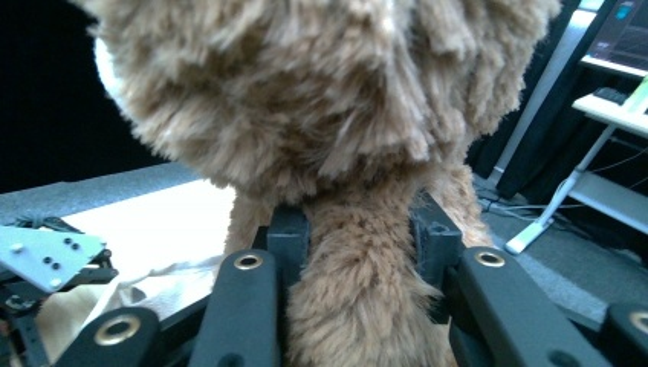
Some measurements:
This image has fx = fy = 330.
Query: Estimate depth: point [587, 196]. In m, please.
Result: 1.61
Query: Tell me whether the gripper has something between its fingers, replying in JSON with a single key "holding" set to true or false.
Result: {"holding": true}
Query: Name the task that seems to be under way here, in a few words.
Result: Gripping a plush toy
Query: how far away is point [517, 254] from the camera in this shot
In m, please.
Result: 1.61
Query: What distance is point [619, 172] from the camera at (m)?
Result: 1.61
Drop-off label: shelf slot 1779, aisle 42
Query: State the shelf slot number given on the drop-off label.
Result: The shelf slot number is 1779.
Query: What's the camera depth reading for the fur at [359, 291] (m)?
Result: 0.07
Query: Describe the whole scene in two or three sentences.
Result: A fluffy brown plush toy fills the middle of the view, with the dark fingers of a gripper on either side of it. Behind it are a bright white surface, a grey floor and dark curtains. A white desk with part of a screen stands at the right, and a light-coloured mechanical part with dark holes shows at the left.
